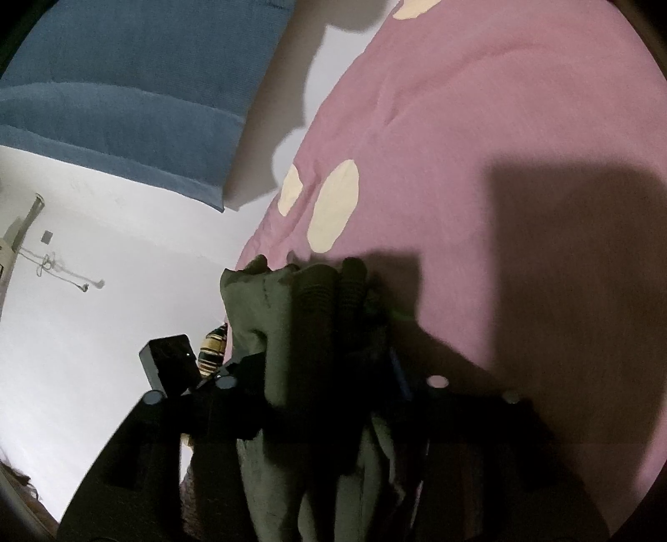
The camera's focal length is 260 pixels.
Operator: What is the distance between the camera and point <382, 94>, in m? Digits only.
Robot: 0.167
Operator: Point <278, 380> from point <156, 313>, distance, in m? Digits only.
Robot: 1.386
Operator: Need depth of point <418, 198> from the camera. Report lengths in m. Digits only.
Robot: 0.119
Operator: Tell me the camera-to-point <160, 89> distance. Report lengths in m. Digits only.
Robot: 0.349
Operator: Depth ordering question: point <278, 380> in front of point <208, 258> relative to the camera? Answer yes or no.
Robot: yes
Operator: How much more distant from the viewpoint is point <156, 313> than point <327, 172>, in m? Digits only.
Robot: 0.845
